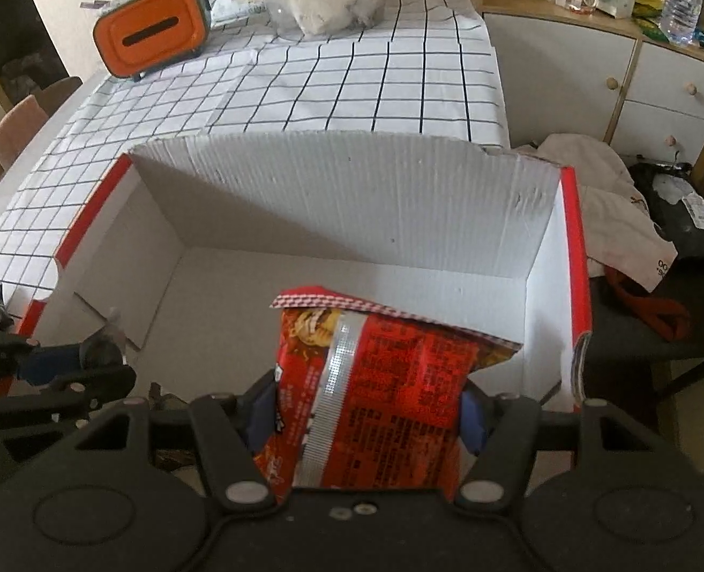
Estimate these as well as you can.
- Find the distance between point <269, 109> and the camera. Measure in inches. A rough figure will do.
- Approx. 16 inches
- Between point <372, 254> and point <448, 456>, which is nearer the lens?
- Point <448, 456>
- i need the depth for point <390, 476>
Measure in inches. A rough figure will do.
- Approx. 4 inches
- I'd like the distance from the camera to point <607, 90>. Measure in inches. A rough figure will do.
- Approx. 22 inches
